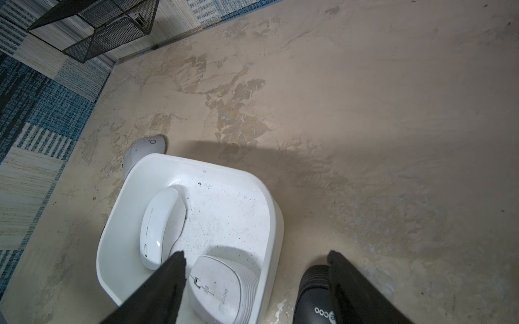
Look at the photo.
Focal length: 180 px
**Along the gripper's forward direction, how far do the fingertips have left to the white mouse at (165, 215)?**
approximately 14.2 centimetres

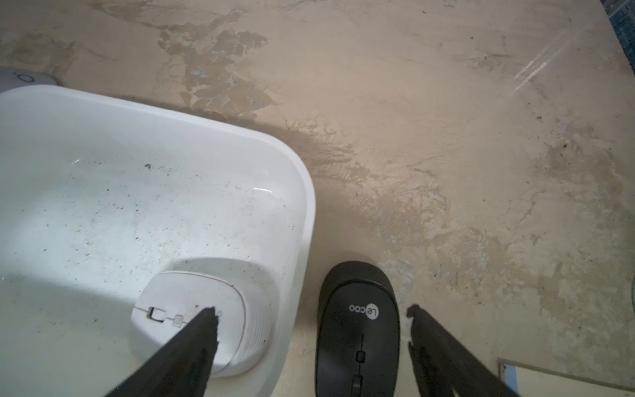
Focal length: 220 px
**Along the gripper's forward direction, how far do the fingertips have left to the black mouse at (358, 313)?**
approximately 4.2 centimetres

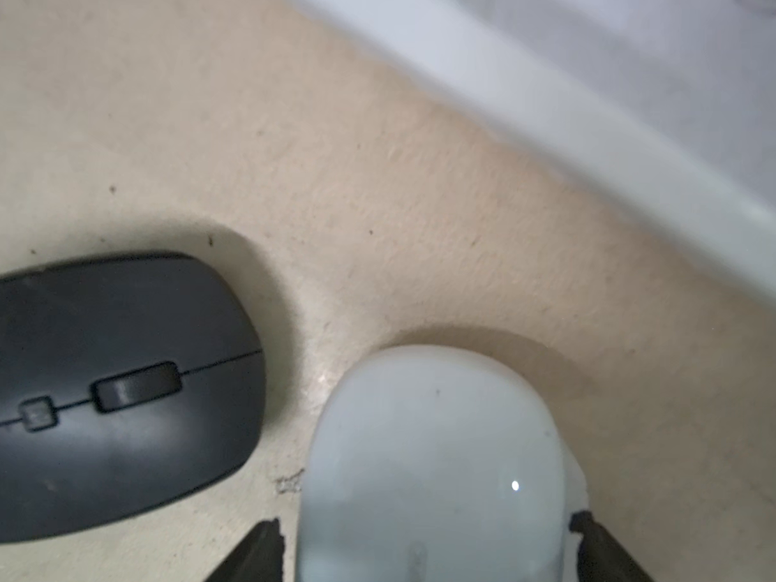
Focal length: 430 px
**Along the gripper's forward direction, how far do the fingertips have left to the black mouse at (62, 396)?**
approximately 1.4 centimetres

